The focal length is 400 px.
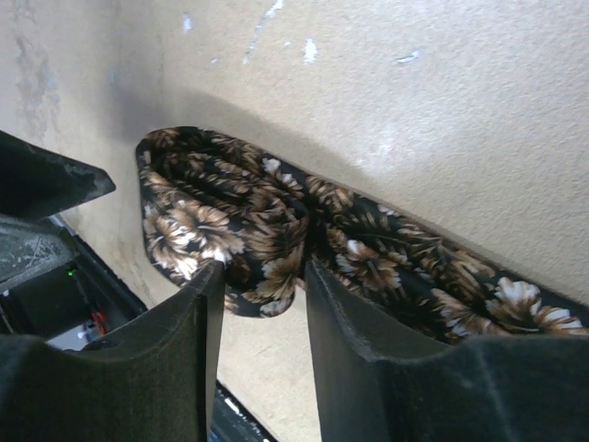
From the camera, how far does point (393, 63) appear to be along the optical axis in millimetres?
124

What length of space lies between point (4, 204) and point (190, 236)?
5.00 inches

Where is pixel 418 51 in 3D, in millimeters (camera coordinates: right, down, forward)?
(35, -49, 118)

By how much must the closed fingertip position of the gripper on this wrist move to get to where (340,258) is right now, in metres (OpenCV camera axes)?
(0.028, -0.004, 0.002)

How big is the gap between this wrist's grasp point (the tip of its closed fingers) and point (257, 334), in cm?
9.2

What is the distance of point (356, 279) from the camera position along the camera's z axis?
148 mm

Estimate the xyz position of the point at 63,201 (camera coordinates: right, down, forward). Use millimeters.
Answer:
(-123, -11, 205)

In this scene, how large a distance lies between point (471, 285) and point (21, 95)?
0.412 metres

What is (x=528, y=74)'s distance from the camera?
10.3 cm

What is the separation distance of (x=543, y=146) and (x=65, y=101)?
12.28 inches

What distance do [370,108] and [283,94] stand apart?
38mm

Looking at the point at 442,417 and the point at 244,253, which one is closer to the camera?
the point at 442,417

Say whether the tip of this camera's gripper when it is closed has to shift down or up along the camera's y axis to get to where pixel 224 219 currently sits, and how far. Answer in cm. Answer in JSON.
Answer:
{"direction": "up", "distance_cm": 1.8}

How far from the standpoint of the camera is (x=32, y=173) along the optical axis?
19.4 cm

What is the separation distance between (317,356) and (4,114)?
1.535 ft

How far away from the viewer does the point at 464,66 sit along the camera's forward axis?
11.1cm

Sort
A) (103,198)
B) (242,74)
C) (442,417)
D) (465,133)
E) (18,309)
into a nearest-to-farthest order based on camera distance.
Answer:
1. (442,417)
2. (465,133)
3. (242,74)
4. (103,198)
5. (18,309)

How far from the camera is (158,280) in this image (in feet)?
0.957

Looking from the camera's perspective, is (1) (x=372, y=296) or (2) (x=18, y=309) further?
(2) (x=18, y=309)

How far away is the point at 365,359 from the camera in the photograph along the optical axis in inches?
2.40

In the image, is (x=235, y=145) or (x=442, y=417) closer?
(x=442, y=417)

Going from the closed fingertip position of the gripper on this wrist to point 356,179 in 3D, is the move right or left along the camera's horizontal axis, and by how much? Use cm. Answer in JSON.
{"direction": "right", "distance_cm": 3.4}

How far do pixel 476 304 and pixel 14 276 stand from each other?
170 mm

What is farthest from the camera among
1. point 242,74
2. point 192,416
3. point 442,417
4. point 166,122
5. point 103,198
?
point 103,198

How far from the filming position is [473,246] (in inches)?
4.98

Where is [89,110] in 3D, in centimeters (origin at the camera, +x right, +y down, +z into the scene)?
(-14.4, -7.8, 27.1)

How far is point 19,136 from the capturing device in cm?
40.4
